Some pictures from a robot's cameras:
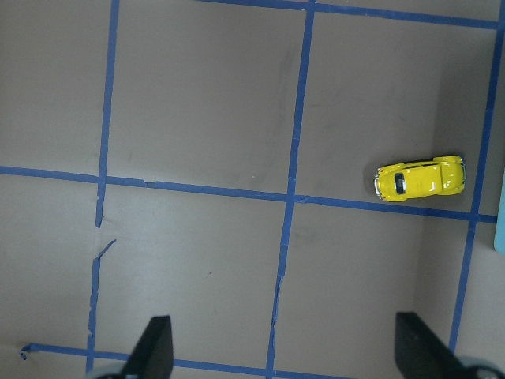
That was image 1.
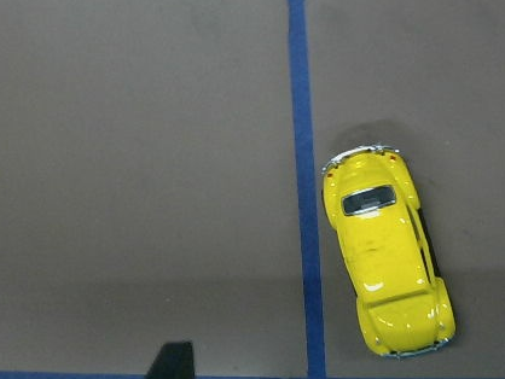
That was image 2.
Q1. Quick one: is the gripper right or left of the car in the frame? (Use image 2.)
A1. left

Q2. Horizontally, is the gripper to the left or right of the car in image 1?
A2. left

